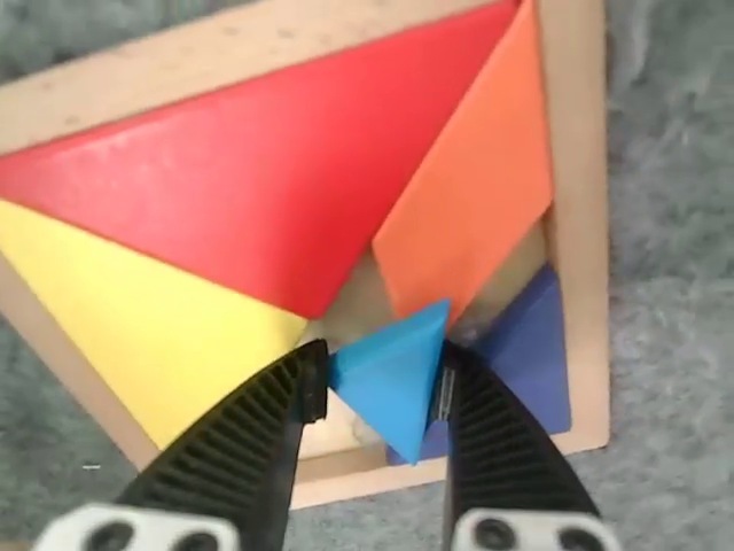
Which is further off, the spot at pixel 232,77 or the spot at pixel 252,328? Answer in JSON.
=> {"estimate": "spot at pixel 252,328"}
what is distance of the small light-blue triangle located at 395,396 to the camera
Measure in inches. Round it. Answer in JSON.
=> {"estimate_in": 5}
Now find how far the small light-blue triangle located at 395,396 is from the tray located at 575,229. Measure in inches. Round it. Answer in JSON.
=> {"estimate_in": 2}
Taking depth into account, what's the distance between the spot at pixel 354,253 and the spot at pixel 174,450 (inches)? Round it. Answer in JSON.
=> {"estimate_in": 2}
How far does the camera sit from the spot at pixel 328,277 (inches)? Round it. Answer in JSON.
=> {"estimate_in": 4}
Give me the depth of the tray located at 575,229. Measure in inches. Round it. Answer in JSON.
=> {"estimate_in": 4}
